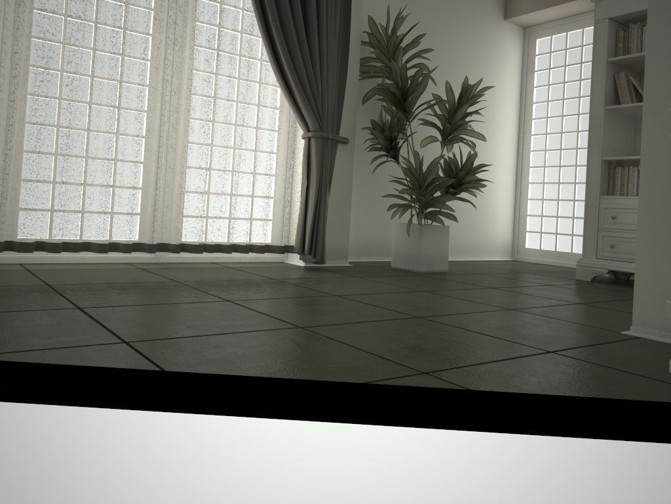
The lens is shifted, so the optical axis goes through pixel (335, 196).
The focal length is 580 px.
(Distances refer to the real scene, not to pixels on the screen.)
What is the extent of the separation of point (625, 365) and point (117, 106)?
2.86 m

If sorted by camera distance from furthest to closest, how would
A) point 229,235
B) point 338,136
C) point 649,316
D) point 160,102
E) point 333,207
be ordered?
point 333,207 → point 338,136 → point 229,235 → point 160,102 → point 649,316

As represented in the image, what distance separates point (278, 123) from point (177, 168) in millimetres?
773

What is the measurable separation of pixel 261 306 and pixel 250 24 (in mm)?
2163

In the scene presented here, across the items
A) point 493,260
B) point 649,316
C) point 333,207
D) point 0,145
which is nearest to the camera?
point 649,316

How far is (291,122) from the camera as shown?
406 cm

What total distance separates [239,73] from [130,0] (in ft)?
2.58

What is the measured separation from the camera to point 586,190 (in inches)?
177

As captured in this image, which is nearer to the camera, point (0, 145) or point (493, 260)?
point (0, 145)

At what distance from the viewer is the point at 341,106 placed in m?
4.19

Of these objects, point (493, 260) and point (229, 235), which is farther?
point (493, 260)

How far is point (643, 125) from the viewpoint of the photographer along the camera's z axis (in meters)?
2.34

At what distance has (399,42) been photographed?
4.60 metres

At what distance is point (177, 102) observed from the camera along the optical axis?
365 centimetres

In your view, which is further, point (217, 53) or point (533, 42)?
point (533, 42)

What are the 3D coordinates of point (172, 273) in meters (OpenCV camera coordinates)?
(-0.94, 0.44, 3.34)

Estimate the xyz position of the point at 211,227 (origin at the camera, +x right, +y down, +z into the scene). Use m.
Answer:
(-0.80, 0.20, 3.75)

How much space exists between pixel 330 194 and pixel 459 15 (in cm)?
247

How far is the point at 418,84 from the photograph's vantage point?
428 centimetres

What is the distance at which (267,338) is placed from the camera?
186cm

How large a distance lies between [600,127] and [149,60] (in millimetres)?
3303

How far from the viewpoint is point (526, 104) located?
6.17 metres

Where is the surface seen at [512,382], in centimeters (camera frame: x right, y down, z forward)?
(47, 49, 153)
